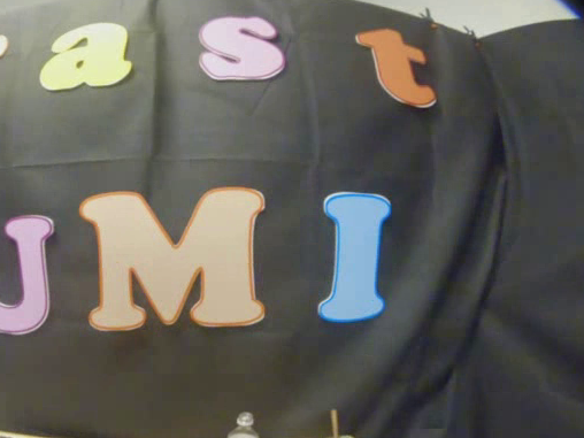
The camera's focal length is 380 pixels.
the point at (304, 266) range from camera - 783 mm.
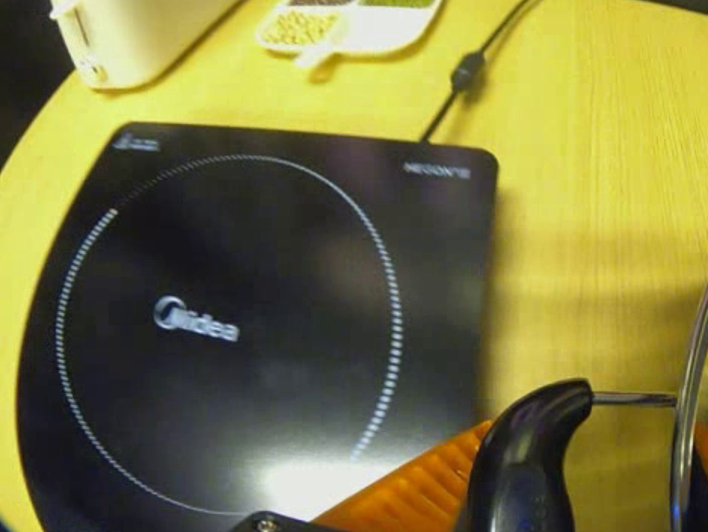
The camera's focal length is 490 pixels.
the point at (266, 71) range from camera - 382 mm.
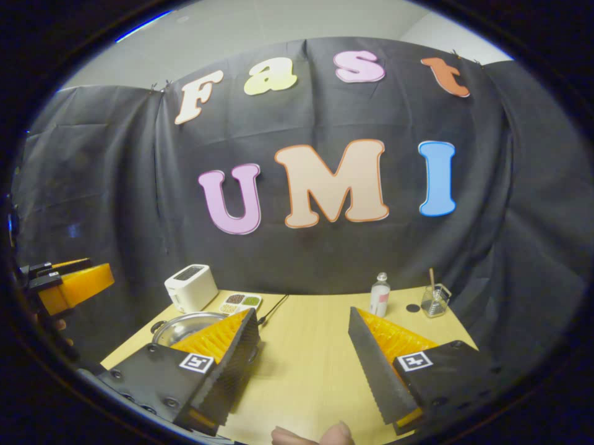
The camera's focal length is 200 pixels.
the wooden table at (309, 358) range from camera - 436 mm.
